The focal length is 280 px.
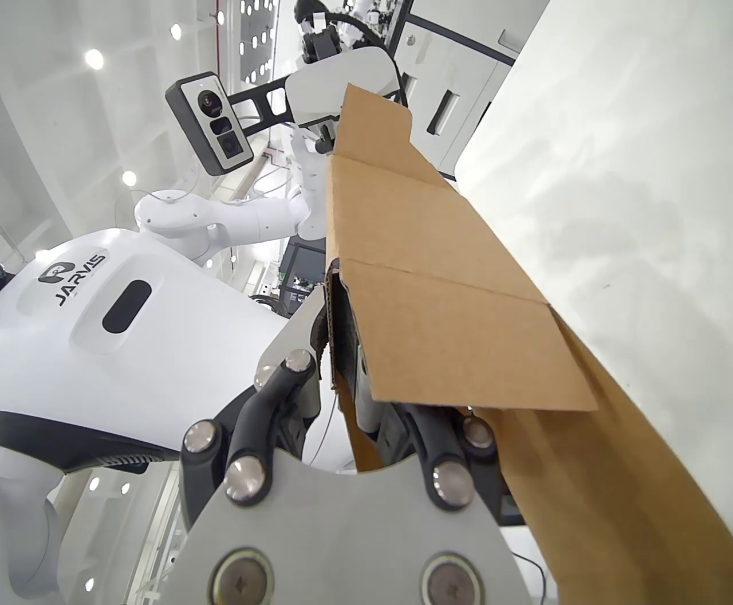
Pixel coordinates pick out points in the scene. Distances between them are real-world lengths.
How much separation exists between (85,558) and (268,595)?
256.68 inches

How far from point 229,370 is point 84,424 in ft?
0.453

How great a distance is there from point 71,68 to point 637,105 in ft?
16.014

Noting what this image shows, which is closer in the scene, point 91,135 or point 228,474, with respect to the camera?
point 228,474

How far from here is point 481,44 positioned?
632 millimetres

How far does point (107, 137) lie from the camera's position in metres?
3.483

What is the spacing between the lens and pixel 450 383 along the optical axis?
8.1 centimetres

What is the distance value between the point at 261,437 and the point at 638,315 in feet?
0.956

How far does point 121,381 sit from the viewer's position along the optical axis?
264 millimetres

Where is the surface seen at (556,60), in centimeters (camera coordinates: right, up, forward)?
(29.7, 34.9, 36.6)

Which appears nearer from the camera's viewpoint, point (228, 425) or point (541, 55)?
point (228, 425)

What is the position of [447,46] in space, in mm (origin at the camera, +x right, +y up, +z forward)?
(233, 632, 650)

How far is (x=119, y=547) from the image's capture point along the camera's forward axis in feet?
12.767

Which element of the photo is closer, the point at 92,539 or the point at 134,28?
the point at 134,28

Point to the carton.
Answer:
[434,285]

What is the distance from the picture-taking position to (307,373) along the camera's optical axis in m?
0.082

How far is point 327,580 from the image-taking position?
48 mm

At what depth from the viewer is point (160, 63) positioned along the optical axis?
394.9 cm
